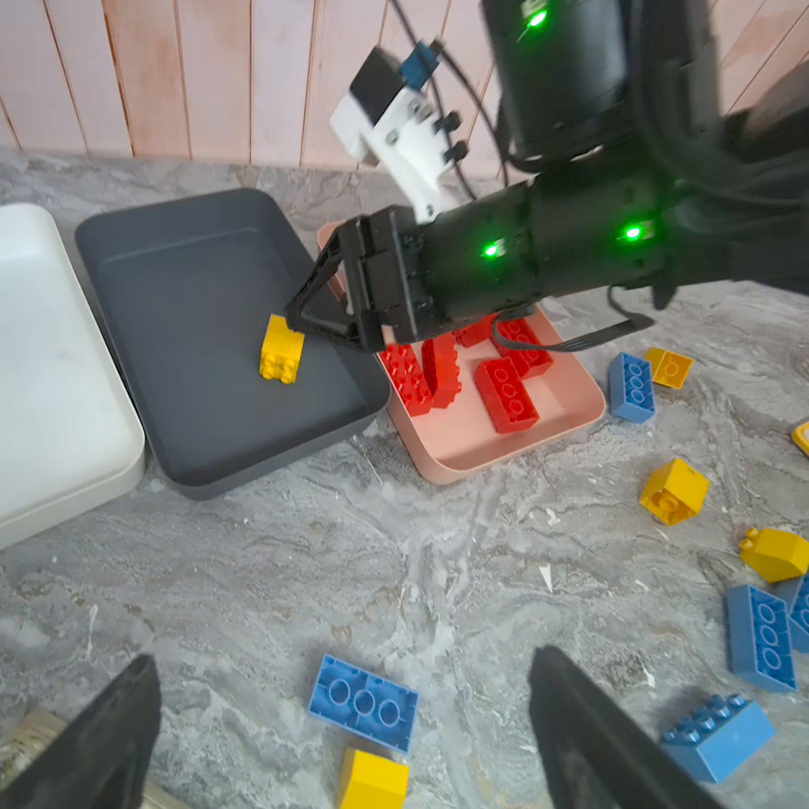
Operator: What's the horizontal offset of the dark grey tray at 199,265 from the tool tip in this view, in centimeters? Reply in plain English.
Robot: The horizontal offset in the image from the tool tip to the dark grey tray at 199,265 is 13.9 cm left.
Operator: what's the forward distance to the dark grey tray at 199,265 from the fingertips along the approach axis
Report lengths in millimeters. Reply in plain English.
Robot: The fingertips would draw even with the dark grey tray at 199,265 after a forward move of 403 mm.
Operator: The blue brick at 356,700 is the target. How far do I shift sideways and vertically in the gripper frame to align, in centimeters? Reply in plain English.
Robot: The sideways and vertical offset from the gripper's axis to the blue brick at 356,700 is 0.9 cm right and 18.2 cm down.
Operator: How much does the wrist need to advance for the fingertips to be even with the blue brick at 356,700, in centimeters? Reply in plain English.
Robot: The forward offset of the blue brick at 356,700 from the gripper's fingertips along the approach axis is 11.5 cm.
